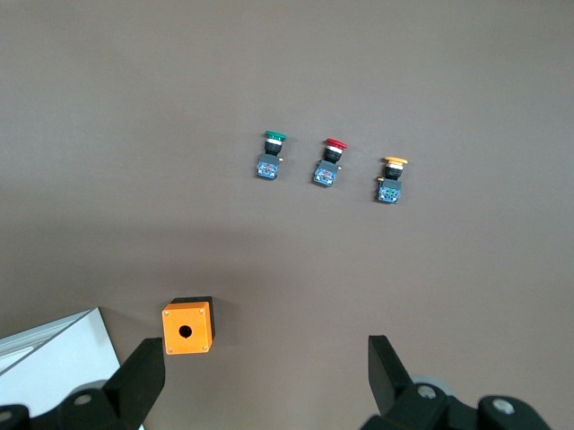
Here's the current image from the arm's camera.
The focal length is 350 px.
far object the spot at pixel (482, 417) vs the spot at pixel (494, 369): the spot at pixel (494, 369)
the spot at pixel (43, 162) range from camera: 0.613m
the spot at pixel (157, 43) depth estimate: 0.594m
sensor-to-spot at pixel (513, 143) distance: 0.615m
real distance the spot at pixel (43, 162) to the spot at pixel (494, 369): 0.919m
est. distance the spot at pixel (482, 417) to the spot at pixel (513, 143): 0.652m
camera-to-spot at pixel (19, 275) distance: 0.633m
